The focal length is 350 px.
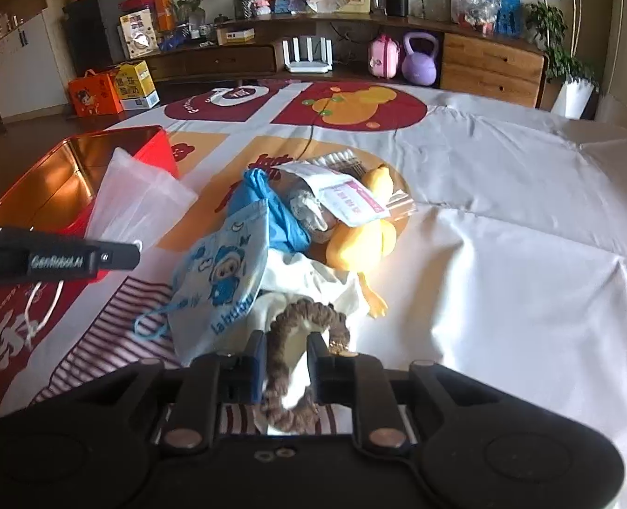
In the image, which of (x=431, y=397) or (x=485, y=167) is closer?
(x=431, y=397)

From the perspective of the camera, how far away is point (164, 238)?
12.00 inches

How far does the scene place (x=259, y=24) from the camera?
1.595 meters

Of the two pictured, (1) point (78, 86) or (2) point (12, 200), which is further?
(1) point (78, 86)

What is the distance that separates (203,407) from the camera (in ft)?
0.212

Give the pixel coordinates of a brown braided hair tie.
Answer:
(294,317)

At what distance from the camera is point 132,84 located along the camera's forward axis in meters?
1.788

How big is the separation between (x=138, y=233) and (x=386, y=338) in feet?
0.636

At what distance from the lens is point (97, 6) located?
149.4cm

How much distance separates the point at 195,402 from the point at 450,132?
1.570 ft

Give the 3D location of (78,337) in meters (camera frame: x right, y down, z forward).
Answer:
(-0.187, 0.067, 0.226)

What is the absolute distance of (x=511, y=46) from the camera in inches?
46.70

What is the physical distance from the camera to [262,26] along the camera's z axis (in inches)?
63.18

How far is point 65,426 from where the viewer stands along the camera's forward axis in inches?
1.88

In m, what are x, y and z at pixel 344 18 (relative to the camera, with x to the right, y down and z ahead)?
(0.175, -1.159, 1.424)

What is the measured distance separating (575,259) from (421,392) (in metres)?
0.291

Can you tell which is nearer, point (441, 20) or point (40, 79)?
point (441, 20)

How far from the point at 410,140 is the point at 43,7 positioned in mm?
3183
